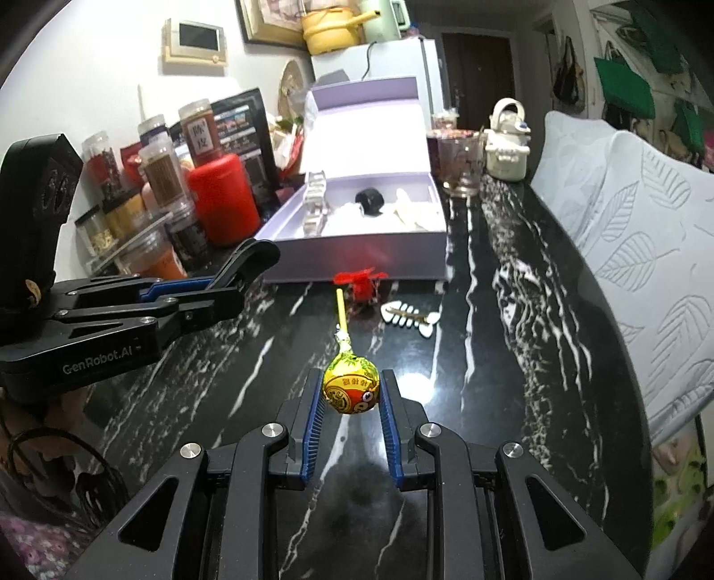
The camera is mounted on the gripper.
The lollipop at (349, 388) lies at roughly 105 millimetres from the camera.
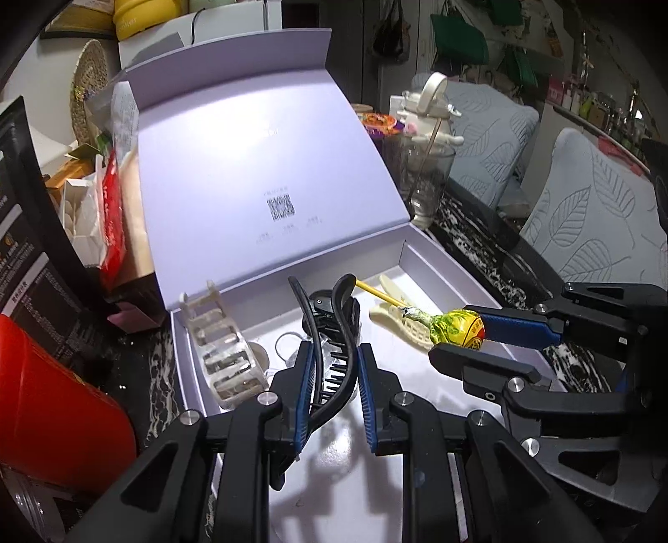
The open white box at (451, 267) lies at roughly 201 millimetres from the camera.
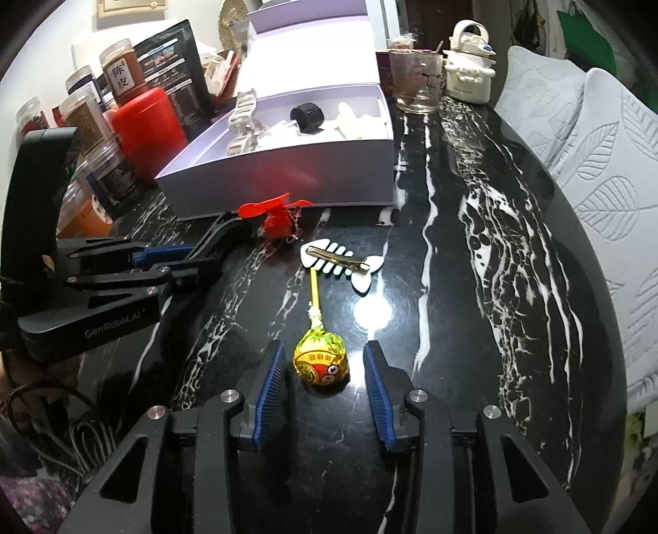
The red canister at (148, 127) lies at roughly 254 millimetres from the camera.
